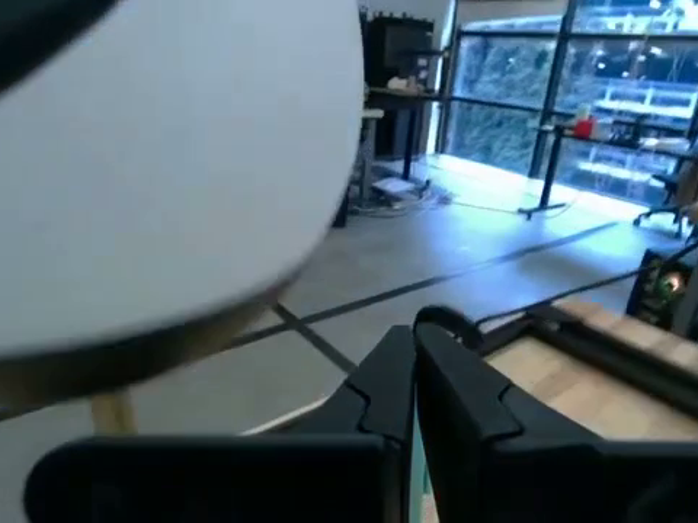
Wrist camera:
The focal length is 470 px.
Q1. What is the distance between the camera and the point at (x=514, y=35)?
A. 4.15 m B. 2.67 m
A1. A

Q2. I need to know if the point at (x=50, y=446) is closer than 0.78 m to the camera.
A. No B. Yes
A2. A

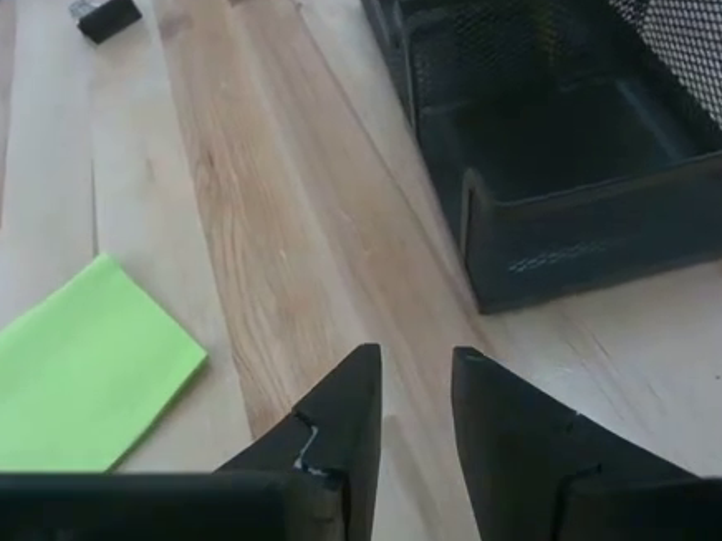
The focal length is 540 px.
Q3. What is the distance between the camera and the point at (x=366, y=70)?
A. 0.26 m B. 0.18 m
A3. A

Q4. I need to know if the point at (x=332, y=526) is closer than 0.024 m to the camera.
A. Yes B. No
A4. B

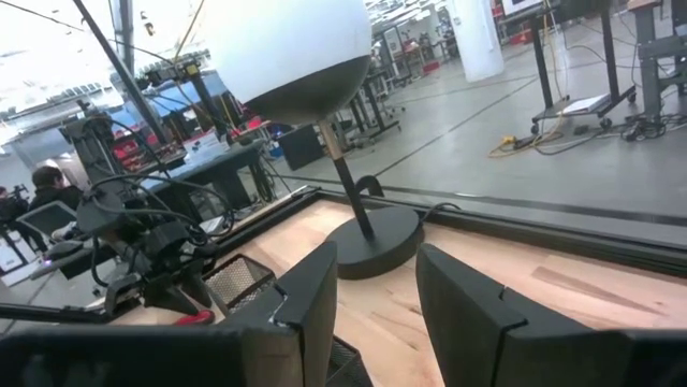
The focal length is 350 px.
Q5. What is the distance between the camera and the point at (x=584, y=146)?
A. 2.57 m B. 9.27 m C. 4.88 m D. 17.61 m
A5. A

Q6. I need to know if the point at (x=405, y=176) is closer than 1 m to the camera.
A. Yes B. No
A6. B

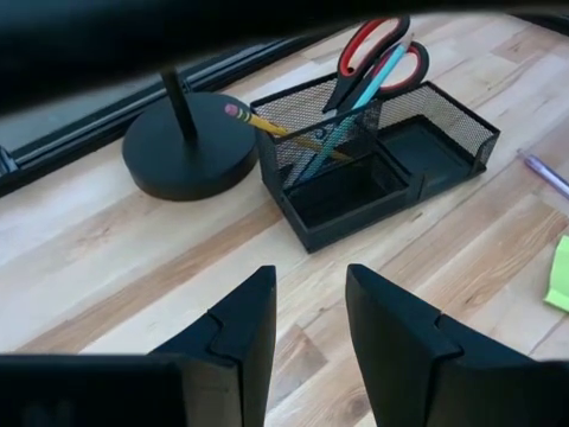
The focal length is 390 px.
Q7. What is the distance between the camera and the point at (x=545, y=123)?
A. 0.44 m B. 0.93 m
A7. A

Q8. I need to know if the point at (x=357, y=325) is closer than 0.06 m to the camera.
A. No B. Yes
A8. A

